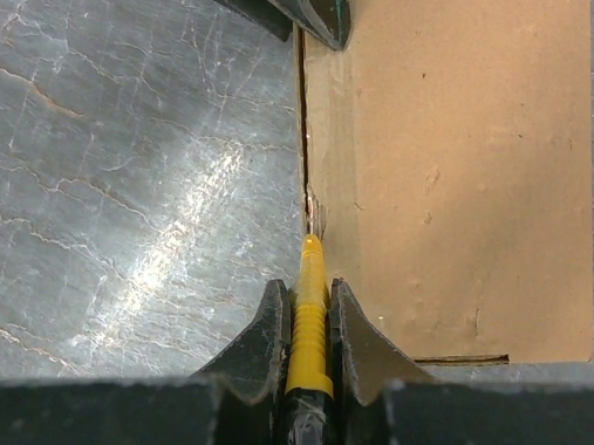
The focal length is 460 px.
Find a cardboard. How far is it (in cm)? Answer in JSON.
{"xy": [446, 131], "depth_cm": 20.6}
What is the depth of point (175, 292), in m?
0.24
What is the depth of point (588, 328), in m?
0.21
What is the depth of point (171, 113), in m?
0.24
